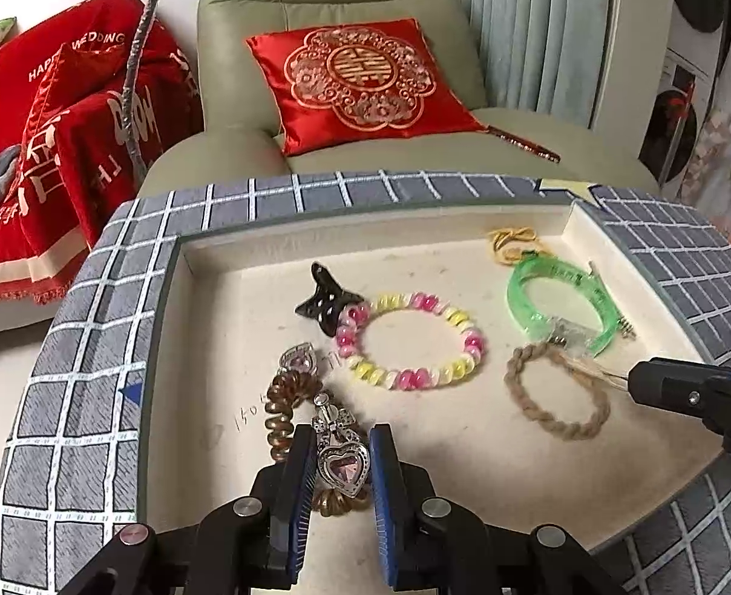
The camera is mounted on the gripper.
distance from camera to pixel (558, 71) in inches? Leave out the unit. 30.0
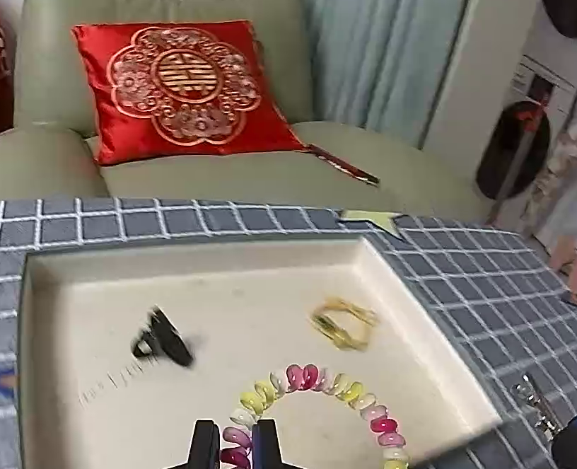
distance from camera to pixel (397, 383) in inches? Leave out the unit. 11.7
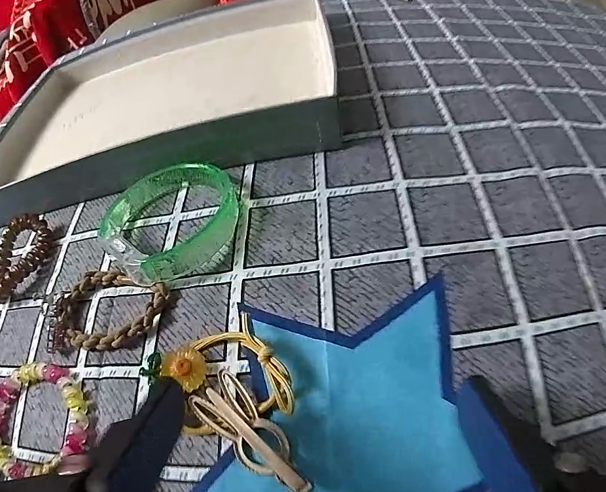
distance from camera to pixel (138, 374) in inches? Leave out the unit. 6.2
